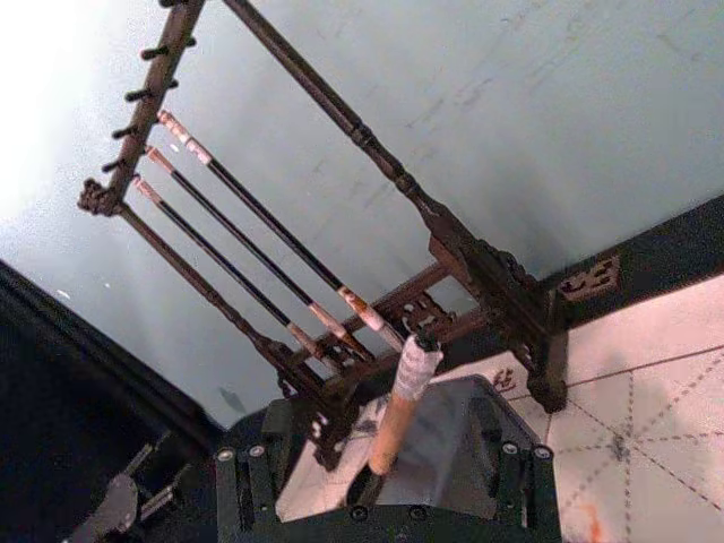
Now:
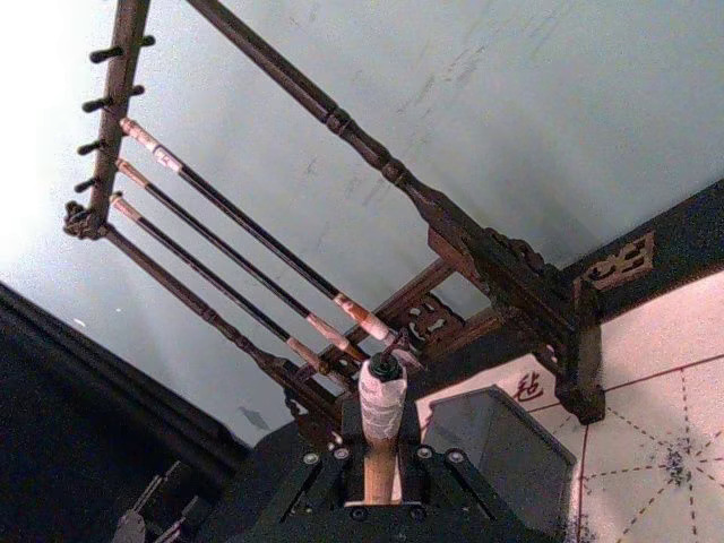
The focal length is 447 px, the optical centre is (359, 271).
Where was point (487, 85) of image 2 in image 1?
[489, 112]
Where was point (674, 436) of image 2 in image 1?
[620, 423]
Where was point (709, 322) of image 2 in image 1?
[656, 334]
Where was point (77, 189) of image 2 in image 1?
[104, 169]
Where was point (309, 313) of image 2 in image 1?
[311, 302]
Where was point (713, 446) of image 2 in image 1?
[648, 431]
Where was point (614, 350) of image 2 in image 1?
[578, 352]
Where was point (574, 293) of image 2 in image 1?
[548, 302]
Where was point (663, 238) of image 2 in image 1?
[627, 260]
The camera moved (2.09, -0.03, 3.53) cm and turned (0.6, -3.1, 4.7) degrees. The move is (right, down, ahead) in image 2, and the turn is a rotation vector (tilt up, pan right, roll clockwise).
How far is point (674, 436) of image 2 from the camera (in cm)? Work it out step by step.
Match in image 1: (620, 423)
Lens distortion: small
Without the rotation = (620, 423) rotated by (-0.6, 3.1, -4.7) degrees = (667, 410)
Shift in y = 410 - 436 = -26 px
Pixels from centre = 410 - 271 = 139 px
Depth = (focal length * move down - pixels from centre * move ahead) / shift = (447 * (-0.03) - 139 * 3.53) / (-26) = (-13.41 - 490.67) / (-26) = -504.08 / (-26) = 19.4 cm
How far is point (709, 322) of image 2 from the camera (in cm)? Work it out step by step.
Match in image 1: (656, 334)
Lens distortion: small
Without the rotation = (656, 334) rotated by (-0.6, 3.1, -4.7) degrees = (697, 315)
Shift in x = 697 - 709 = -12 px
Pixels from centre = 697 - 359 = 338 px
Depth = (focal length * move right - pixels from centre * move ahead) / shift = (447 * 2.09 - 338 * 3.53) / (-12) = (934.23 - 1193.14) / (-12) = -258.91 / (-12) = 21.6 cm
